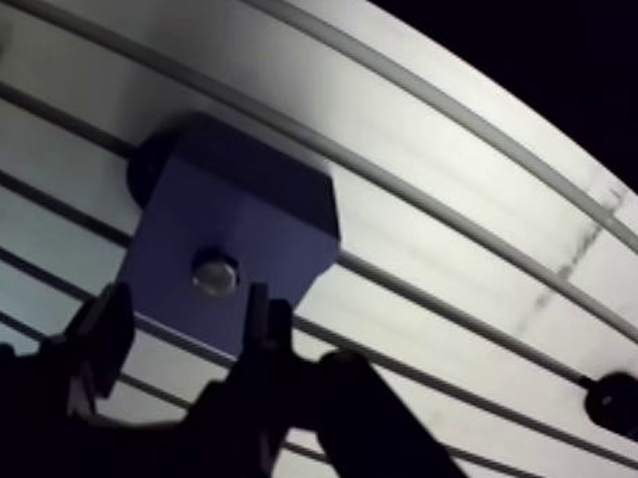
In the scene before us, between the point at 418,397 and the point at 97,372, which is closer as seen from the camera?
the point at 97,372

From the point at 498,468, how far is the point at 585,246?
20.5cm

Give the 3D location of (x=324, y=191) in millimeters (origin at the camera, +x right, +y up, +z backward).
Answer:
(3, 22, -250)

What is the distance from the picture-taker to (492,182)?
0.909ft

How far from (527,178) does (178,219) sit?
0.185 meters

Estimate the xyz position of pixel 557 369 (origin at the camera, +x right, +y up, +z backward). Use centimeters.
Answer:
(17.0, -9.1, -34.6)

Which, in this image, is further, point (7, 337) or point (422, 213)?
point (7, 337)

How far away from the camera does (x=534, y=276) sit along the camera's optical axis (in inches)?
12.17

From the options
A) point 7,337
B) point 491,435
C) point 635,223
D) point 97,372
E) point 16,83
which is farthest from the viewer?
point 491,435

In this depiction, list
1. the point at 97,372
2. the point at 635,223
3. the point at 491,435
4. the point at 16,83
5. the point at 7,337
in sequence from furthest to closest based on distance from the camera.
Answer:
the point at 491,435 > the point at 7,337 > the point at 635,223 > the point at 16,83 > the point at 97,372

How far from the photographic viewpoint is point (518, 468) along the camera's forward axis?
0.388 meters

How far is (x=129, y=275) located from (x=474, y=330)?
21.3 centimetres

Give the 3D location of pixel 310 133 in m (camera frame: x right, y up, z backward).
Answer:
(-0.004, 0.053, -0.269)

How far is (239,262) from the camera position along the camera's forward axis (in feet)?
0.708

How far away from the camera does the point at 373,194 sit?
0.917 ft

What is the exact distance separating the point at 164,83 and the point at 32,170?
0.093 meters

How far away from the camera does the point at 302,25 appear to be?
0.805 ft

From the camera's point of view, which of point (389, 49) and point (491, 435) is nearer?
point (389, 49)

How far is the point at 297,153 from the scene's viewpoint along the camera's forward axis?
26.8cm

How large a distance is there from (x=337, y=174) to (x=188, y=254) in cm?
9.5

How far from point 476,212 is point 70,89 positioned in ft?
0.736

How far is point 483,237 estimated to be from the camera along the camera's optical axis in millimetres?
298

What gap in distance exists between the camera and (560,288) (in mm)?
316
